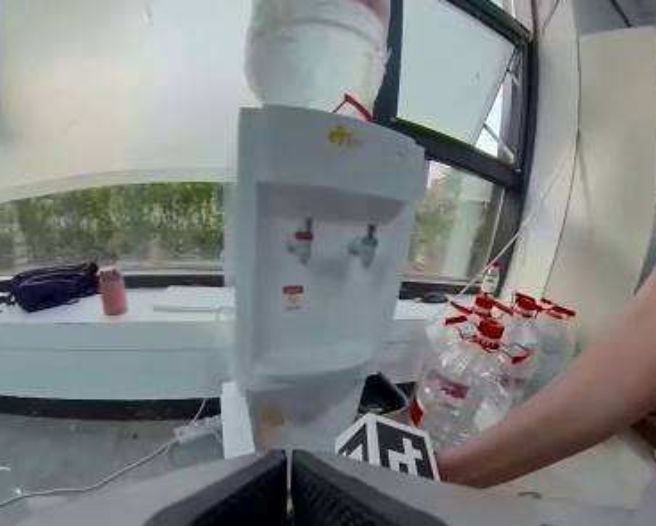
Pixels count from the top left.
**Please tell me the depth of the surface at x=435, y=289 as seen from the camera.
a) 132.4 cm b) 228.0 cm c) 392.6 cm**
a) 132.4 cm

**the depth at the surface at x=353, y=234?
a) 21.7 cm b) 42.8 cm**
b) 42.8 cm

**At what distance from the camera does the dispenser at x=318, y=270 appear?
a) 86.8 cm b) 42.2 cm c) 20.6 cm**
b) 42.2 cm

